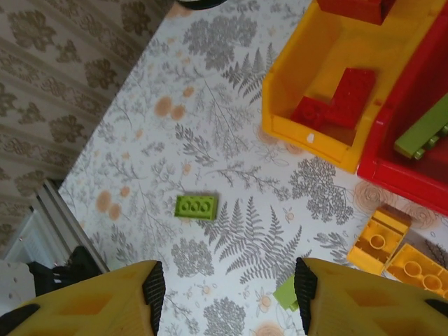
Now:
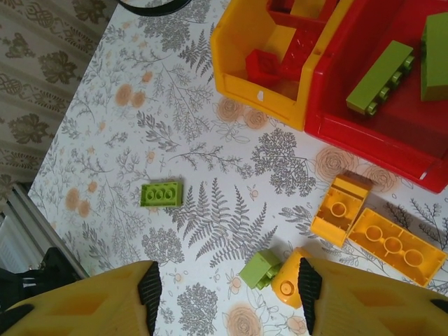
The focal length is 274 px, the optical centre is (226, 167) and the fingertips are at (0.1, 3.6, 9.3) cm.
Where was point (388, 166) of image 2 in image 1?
[433, 207]
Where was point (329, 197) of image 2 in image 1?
[368, 228]
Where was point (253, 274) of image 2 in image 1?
[288, 296]
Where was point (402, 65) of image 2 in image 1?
out of view
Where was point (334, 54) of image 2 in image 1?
[396, 106]
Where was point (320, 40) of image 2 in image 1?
[380, 93]
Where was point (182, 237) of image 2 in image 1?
[213, 251]
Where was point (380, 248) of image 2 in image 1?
[418, 284]
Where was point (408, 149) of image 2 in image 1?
out of view
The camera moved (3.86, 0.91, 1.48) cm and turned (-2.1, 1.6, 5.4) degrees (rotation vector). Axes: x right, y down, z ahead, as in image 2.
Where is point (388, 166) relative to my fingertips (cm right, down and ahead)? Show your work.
Same point in image 1: (433, 207)
Lens distortion: small
Without the rotation = (433, 207) rotated by (2.1, -1.6, -5.4) degrees = (423, 177)
Shift in x = 423 - 388 = 35 px
Pixels from centre = 423 - 226 = 197 px
Depth = (focal length · move right - pixels from centre · move ahead) / shift = (274 · 3.86 - 197 · 1.48) / 35 = (1057.64 - 291.56) / 35 = 766.08 / 35 = 21.9 cm
Right of the camera ≈ 13.2 cm
Down from the camera ≈ -0.1 cm
From the fingertips = (right, down, depth) - fingertips = (13.2, -0.1, 21.9) - (0.1, 3.6, 9.3) = (13.1, -3.7, 12.6) cm
Between the fingers? no
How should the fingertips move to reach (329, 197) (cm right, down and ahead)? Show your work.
Same point in image 1: (368, 228)
Lens distortion: small
Without the rotation = (368, 228) rotated by (2.1, -1.6, -5.4) degrees = (362, 204)
Shift in x = 362 - 329 = 33 px
Pixels from centre = 362 - 226 = 136 px
Depth = (focal length · move right - pixels from centre · move ahead) / shift = (274 · 3.86 - 136 · 1.48) / 33 = (1057.64 - 201.28) / 33 = 856.36 / 33 = 26.0 cm
Right of the camera = (x - centre x) · depth / focal length = (329 - 226) · 26.0 / 274 = 9.8 cm
Down from the camera = (y - centre y) · depth / focal length = (197 - 167) · 26.0 / 274 = 2.8 cm
From the fingertips = (right, down, depth) - fingertips = (9.8, 2.8, 26.0) - (0.1, 3.6, 9.3) = (9.7, -0.8, 16.7) cm
Between the fingers? no
